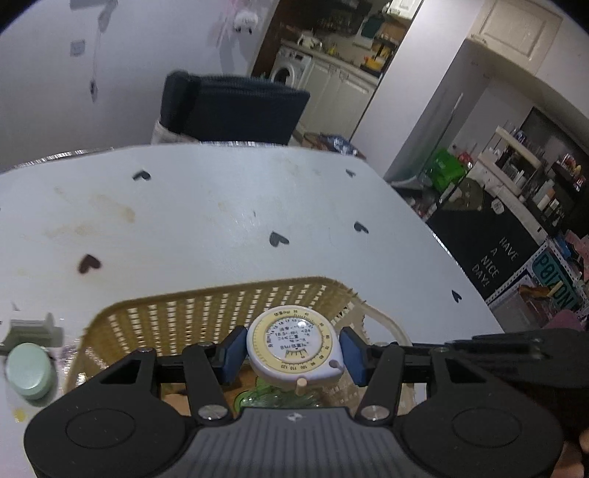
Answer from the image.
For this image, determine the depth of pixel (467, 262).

approximately 137.5 cm

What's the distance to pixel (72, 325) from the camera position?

approximately 19.1 cm

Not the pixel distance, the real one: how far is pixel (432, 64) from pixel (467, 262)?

approximately 123.4 cm

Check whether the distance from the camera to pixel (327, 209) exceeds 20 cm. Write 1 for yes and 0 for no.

1

